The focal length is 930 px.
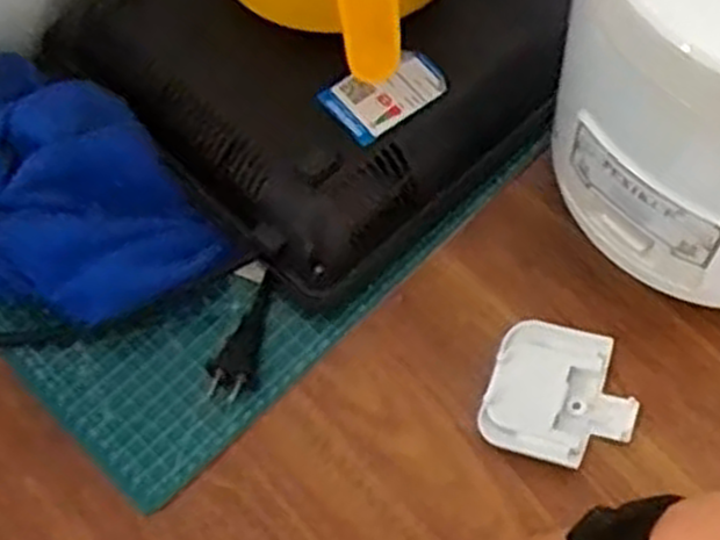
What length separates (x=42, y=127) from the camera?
1.725 feet

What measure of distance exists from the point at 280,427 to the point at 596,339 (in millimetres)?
180

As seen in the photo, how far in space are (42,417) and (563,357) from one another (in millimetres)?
299

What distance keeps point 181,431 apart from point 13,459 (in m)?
0.101

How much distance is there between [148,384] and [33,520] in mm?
96

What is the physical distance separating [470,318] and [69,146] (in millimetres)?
244

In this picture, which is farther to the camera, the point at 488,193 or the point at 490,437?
the point at 488,193

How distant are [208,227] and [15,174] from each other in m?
0.108

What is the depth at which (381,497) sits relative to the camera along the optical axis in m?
0.488

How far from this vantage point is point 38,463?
0.527 m

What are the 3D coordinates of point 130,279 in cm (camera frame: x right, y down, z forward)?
(-13.3, 0.6, 54.4)

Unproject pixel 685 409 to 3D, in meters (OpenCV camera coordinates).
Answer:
(0.175, 0.075, 0.489)

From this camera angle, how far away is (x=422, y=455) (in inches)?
19.50

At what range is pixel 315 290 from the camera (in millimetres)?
531

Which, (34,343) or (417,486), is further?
(34,343)

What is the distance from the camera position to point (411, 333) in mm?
527

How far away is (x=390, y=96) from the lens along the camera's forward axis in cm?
52.9

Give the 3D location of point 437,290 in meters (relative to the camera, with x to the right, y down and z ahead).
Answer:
(0.045, 0.012, 0.535)

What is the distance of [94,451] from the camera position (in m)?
0.529

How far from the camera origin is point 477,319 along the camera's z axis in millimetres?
522

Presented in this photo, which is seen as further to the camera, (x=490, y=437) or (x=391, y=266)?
(x=391, y=266)
